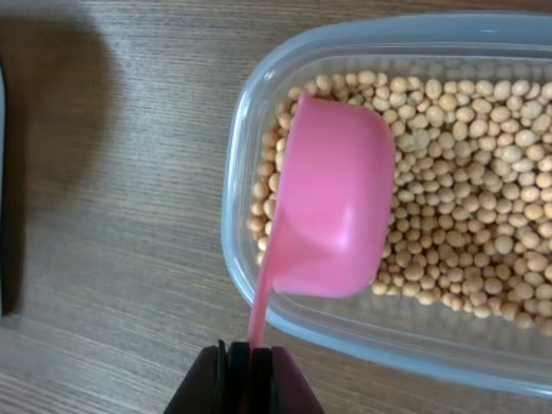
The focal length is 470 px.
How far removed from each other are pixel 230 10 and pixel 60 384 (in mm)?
261

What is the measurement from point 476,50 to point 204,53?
14.8 cm

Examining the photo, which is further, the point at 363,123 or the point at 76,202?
the point at 76,202

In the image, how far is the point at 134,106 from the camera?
0.269m

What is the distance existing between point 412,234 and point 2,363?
294mm

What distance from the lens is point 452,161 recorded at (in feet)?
0.640

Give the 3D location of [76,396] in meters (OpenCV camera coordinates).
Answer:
(-0.132, 0.125, 0.300)

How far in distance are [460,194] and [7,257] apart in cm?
28.5

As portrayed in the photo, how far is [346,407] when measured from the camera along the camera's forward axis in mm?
249

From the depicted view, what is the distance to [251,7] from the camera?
0.244 metres

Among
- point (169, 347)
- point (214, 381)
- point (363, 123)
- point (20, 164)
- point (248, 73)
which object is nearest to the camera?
point (214, 381)

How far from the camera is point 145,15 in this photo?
0.858ft

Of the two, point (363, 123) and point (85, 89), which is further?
point (85, 89)

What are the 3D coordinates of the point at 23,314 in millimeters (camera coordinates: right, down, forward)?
(-173, 74, 307)

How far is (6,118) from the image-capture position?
0.972ft

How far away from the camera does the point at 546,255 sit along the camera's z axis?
183 millimetres

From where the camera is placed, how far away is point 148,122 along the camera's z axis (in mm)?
267

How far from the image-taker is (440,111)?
187 millimetres

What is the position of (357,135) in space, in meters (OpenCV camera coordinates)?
(0.028, -0.025, 0.163)

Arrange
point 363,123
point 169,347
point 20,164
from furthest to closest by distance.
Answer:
point 20,164 > point 169,347 > point 363,123

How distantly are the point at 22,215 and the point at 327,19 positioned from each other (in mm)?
230

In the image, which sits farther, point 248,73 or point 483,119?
point 248,73

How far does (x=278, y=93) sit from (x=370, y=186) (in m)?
0.051
